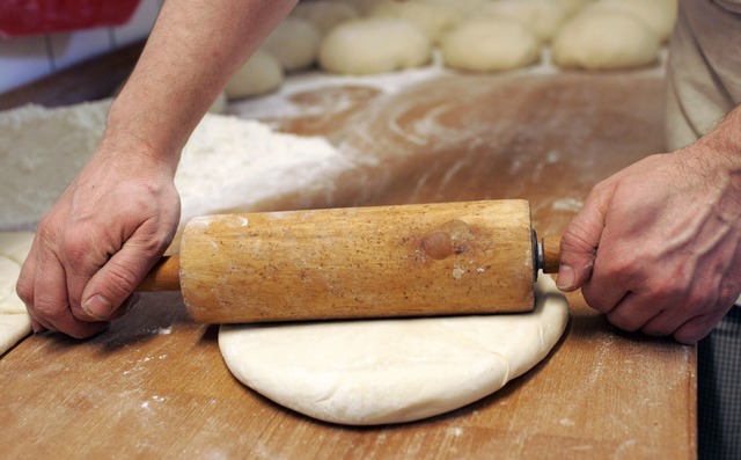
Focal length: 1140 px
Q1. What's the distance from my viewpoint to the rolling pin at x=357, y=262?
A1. 34.2 inches

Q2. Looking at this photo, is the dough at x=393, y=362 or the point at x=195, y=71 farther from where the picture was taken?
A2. the point at x=195, y=71

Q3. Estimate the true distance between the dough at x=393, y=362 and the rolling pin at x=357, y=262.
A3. 3.3 inches

